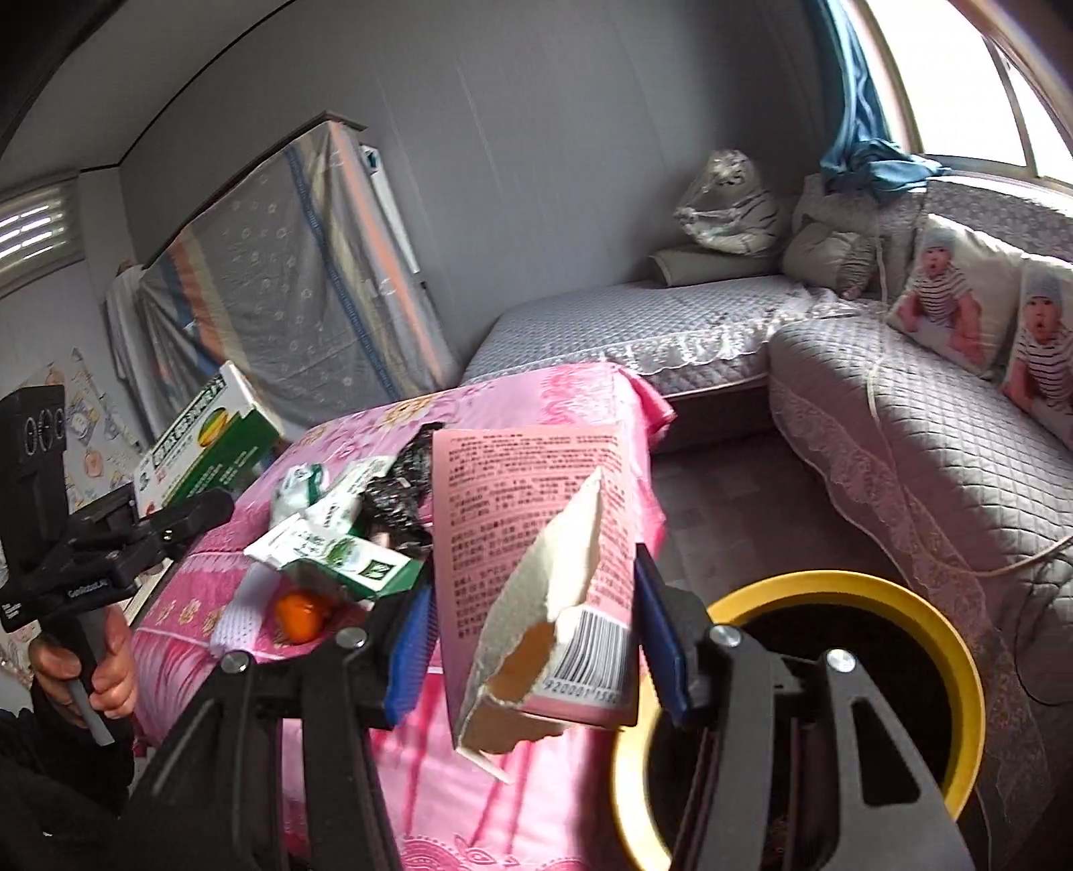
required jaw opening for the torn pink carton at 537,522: 5.0 centimeters
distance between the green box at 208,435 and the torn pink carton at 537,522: 16.7 centimeters
